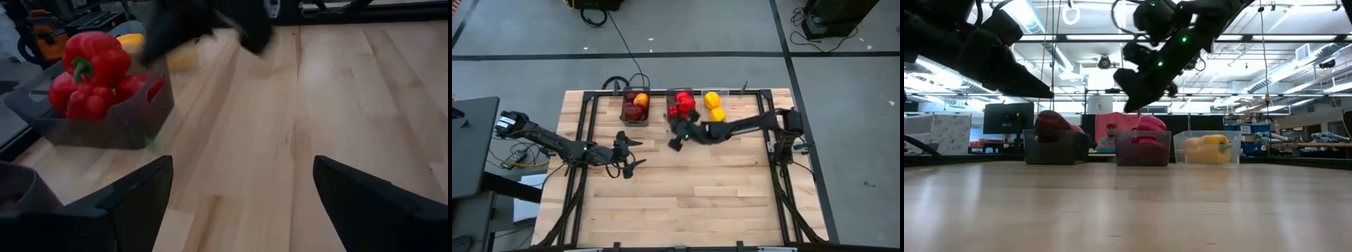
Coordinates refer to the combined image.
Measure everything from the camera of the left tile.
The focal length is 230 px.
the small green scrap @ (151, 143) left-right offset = left: 116 millimeters
